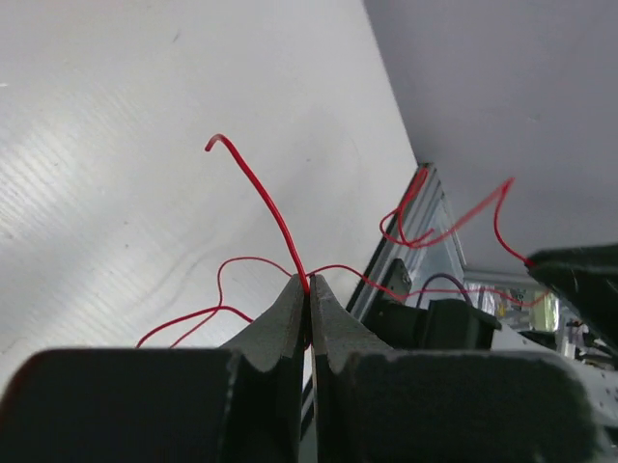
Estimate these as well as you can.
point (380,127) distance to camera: 0.526 metres
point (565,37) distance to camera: 0.453 metres
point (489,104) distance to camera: 0.556 metres
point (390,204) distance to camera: 0.563 metres
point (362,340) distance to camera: 0.082 metres
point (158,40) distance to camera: 0.268 metres
